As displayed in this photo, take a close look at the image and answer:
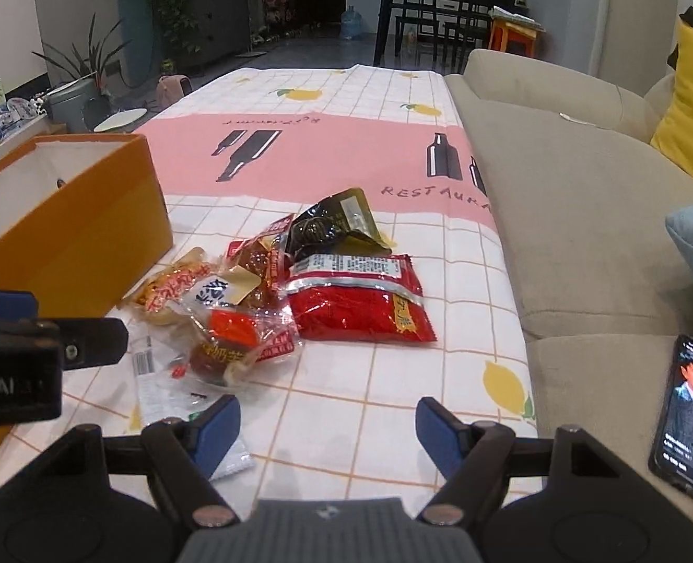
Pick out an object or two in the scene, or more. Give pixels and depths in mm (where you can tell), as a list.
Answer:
- yellow peanut bag (179, 288): 261 mm
- dark green packet (330, 222): 328 mm
- orange box (69, 230): 226 mm
- small red-brown packet (226, 355): 209 mm
- lit phone (691, 413)
- big red bag (362, 303): 266 mm

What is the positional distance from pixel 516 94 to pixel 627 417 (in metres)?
0.858

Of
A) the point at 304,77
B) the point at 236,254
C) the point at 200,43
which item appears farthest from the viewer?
the point at 200,43

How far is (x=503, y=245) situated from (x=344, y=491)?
28.4 cm

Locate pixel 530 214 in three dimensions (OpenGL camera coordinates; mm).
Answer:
(215, 81, -418)

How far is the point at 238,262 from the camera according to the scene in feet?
0.943

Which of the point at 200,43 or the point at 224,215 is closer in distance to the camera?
the point at 224,215

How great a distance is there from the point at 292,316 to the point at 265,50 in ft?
13.657

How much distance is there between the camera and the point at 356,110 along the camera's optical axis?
65.0cm

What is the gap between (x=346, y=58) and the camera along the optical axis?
10.245 ft

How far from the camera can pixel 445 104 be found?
70.0 centimetres

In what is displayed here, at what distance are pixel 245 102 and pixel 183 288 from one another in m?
0.577

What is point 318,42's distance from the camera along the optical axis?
3.913 meters

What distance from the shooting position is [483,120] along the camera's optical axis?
0.656 metres

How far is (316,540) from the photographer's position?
1.86 inches

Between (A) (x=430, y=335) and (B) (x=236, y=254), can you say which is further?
(B) (x=236, y=254)

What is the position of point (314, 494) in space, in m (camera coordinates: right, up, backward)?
(-0.017, -0.115, -0.190)

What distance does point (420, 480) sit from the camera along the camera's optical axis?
7.72 inches
